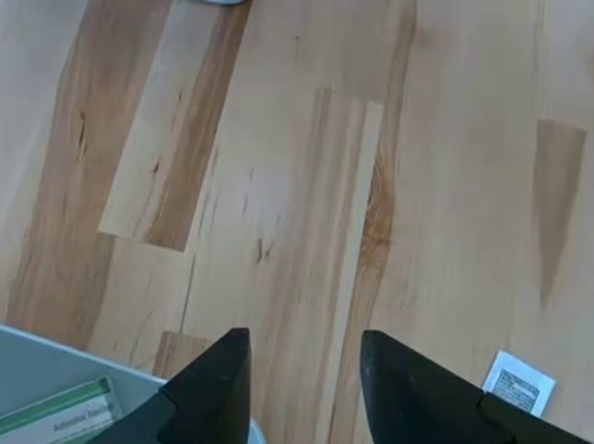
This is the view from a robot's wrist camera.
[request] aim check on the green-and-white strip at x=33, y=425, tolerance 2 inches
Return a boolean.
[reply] False
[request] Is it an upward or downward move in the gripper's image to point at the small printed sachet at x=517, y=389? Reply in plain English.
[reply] In the picture, down.
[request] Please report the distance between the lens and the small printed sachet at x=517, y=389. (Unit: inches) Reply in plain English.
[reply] Around 9.6 inches.
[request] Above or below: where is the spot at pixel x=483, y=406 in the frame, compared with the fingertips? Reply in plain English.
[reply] The spot at pixel x=483, y=406 appears below the fingertips in the frame.
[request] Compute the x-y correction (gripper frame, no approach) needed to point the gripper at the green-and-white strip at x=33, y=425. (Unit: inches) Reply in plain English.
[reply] It's 4.5 inches left and 3.1 inches down.
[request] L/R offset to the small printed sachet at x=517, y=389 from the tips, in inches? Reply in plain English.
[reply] It's 4.6 inches right.
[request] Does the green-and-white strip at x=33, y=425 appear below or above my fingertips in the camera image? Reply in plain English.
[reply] In the camera image, the green-and-white strip at x=33, y=425 is below the fingertips.
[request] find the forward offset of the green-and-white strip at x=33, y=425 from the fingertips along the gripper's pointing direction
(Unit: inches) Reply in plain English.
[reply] 3.1 inches forward.
